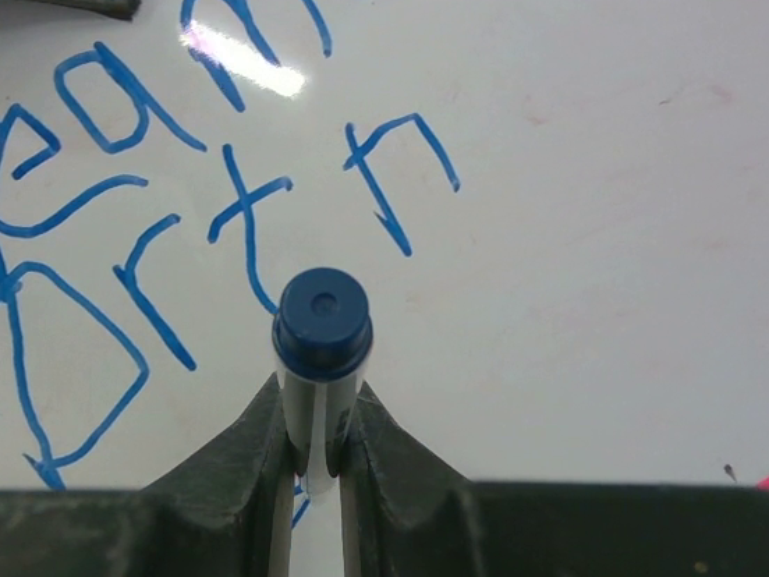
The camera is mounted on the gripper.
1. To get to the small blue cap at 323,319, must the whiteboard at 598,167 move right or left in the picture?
left
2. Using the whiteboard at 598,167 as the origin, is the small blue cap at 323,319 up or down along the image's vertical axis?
down
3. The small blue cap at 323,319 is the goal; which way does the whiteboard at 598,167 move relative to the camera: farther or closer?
closer
